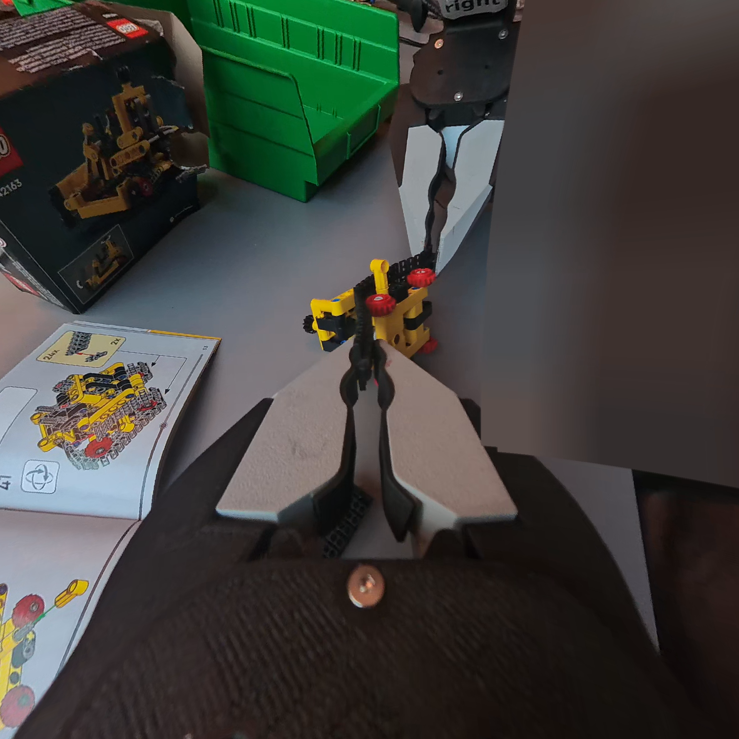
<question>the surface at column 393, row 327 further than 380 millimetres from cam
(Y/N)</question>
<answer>N.</answer>
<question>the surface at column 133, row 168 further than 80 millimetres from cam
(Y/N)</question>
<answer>Y.</answer>
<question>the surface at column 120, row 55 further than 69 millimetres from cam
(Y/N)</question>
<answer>Y.</answer>
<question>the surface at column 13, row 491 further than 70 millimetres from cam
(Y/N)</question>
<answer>Y.</answer>
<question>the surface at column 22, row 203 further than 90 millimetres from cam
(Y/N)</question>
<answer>Y.</answer>
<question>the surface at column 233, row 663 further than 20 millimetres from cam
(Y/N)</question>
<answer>Y.</answer>
